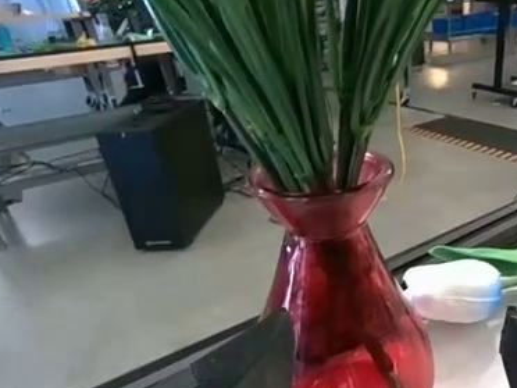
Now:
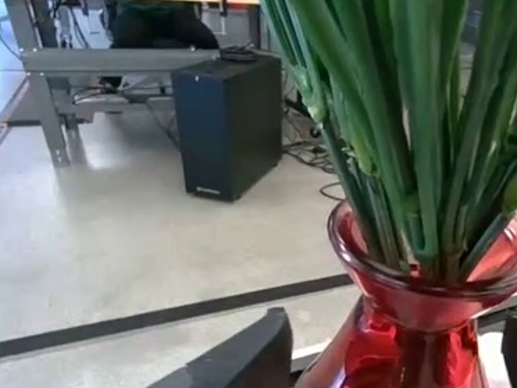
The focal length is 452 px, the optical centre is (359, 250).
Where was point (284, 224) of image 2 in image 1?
[241, 258]
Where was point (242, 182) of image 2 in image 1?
[191, 227]
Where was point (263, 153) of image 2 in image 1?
[206, 195]
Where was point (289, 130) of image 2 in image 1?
[227, 167]
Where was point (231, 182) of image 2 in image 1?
[180, 230]
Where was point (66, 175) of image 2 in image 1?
[5, 259]
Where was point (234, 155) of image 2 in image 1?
[177, 201]
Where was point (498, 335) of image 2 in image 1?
[425, 263]
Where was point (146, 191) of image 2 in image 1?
[94, 256]
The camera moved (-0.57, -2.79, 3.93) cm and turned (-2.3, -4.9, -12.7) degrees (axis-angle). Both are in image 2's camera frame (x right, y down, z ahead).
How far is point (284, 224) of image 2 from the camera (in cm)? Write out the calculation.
Match in image 1: (241, 258)
Lens distortion: small
Corrected for the turn = (241, 258) rotated by (2.3, 4.9, 12.7) degrees = (284, 219)
Shift in y = 219 − 224 = -5 px, too small to triangulate
Estimated depth ≈ 201.7 cm
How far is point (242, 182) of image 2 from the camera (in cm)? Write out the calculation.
Match in image 1: (191, 227)
Lens distortion: small
Corrected for the turn = (191, 227) rotated by (2.3, 4.9, 12.7) degrees = (244, 178)
Shift in y = 178 − 182 = -4 px, too small to triangulate
Estimated depth ≈ 221.3 cm
